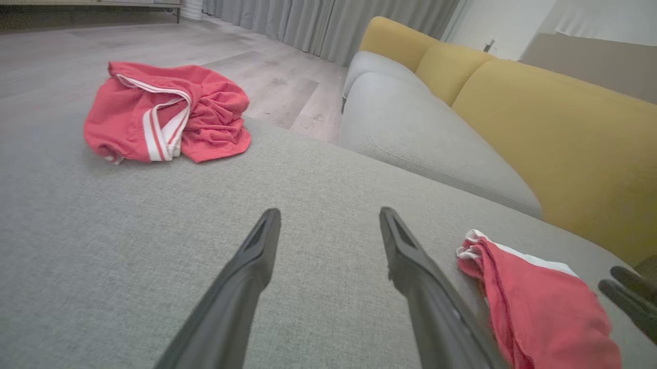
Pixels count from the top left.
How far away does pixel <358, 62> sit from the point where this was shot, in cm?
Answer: Close to 191.1 cm.
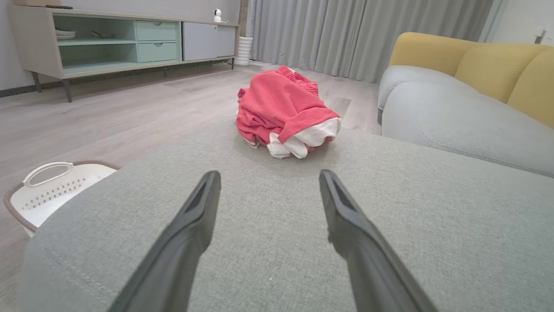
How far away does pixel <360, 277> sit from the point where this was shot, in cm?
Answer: Close to 7.0 cm.
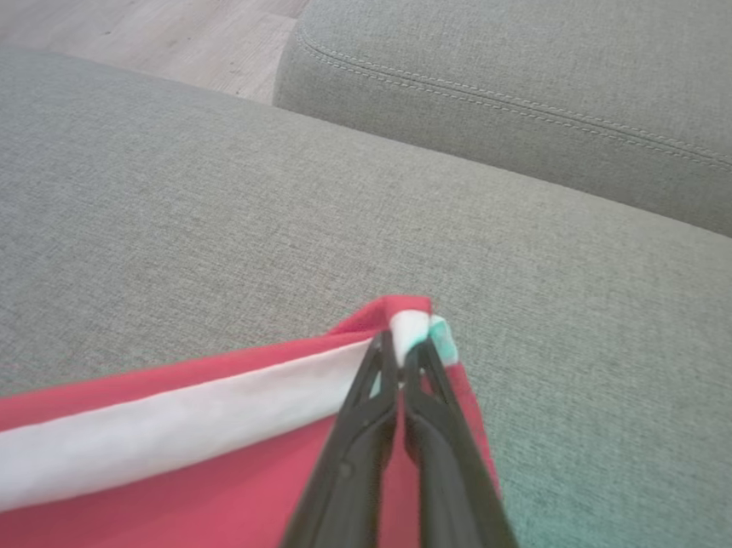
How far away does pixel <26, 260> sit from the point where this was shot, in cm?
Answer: Close to 17.1 cm.
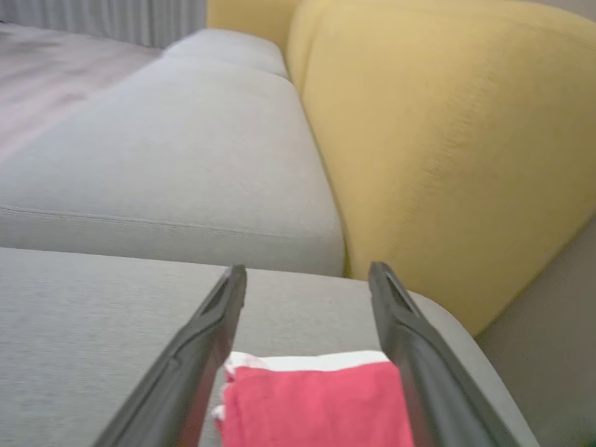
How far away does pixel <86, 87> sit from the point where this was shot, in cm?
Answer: Close to 180.7 cm.
